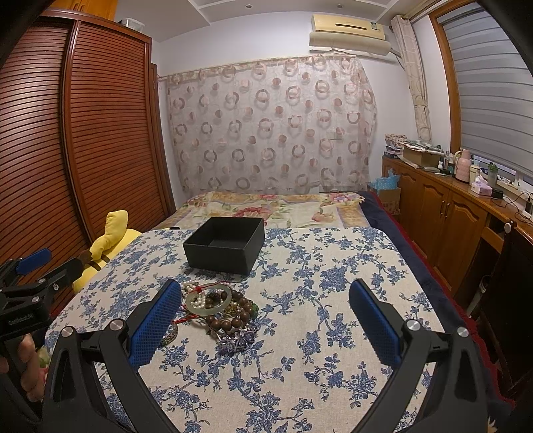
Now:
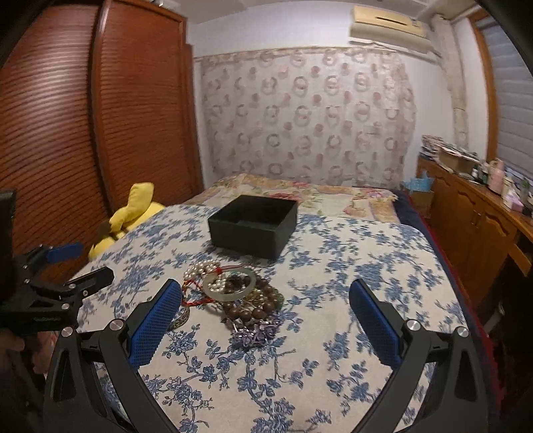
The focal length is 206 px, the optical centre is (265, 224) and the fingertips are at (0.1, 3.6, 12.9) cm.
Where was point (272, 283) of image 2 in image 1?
[247, 295]
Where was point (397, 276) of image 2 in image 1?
[361, 276]
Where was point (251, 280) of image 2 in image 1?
[228, 294]
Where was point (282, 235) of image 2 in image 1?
[251, 252]
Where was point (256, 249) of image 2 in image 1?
[228, 267]
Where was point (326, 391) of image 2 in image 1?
[305, 382]
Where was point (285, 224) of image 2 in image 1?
[253, 242]
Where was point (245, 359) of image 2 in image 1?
[231, 363]
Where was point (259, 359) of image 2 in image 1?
[243, 361]
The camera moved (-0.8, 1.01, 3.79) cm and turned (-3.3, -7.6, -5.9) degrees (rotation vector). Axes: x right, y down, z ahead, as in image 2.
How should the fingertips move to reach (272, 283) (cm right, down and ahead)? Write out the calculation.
Same point in image 1: (247, 295)
Lens distortion: small
Corrected for the turn = (247, 295) rotated by (3.3, 7.6, 5.9) degrees = (268, 281)
Shift in x = 268 - 272 = -4 px, too small to triangulate
Estimated depth ≈ 28.7 cm
Right of the camera ≈ 1.1 cm
Down from the camera ≈ 8.5 cm
Offset = (right, down, depth) - fingertips = (1.1, 8.5, 28.7) - (0.1, 3.6, 12.9) = (1.0, 4.9, 15.8) cm
Would the fingertips close on that exact spot? no
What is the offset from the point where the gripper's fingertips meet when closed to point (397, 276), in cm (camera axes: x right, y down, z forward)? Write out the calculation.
Same point in image 1: (361, 276)
Lens distortion: too large to triangulate
Estimated depth ≈ 27.0 cm
Right of the camera ≈ 21.1 cm
Down from the camera ≈ 8.2 cm
Offset = (right, down, depth) - fingertips = (21.1, 8.2, 27.0) - (0.1, 3.6, 12.9) = (21.0, 4.6, 14.1) cm
Would the fingertips close on that exact spot? no
